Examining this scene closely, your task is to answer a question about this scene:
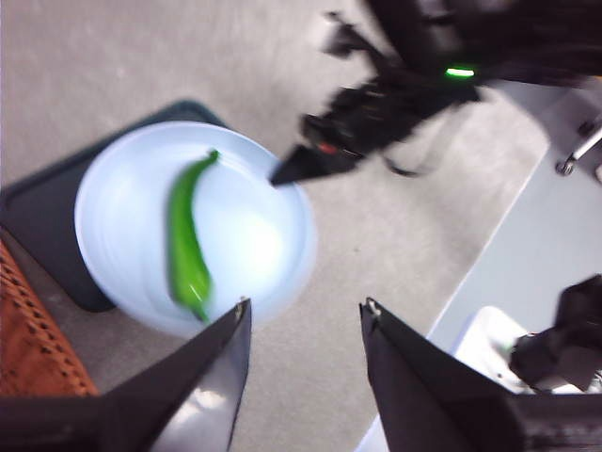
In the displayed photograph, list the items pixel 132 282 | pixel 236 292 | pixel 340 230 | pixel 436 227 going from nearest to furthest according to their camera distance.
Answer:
1. pixel 132 282
2. pixel 236 292
3. pixel 340 230
4. pixel 436 227

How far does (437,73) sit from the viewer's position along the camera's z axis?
0.874ft

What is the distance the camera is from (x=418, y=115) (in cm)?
29.4

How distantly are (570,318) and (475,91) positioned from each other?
0.839 ft

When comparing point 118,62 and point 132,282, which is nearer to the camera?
point 132,282

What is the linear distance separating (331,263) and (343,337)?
0.089 metres

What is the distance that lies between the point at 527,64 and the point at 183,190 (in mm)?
261

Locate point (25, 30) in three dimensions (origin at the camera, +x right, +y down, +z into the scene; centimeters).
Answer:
(-35.4, -24.6, 53.4)

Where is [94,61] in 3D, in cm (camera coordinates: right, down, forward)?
(-27.2, -21.0, 54.7)

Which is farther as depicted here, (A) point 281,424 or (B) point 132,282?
(A) point 281,424

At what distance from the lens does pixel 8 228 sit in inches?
15.86

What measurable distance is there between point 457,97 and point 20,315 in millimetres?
352

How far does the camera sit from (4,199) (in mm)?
414

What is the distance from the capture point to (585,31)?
0.742ft

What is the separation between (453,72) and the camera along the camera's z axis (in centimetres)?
26.4

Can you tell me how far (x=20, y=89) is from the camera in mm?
488

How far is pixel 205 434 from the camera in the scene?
0.087 meters

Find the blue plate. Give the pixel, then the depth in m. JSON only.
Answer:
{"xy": [123, 201], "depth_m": 0.337}
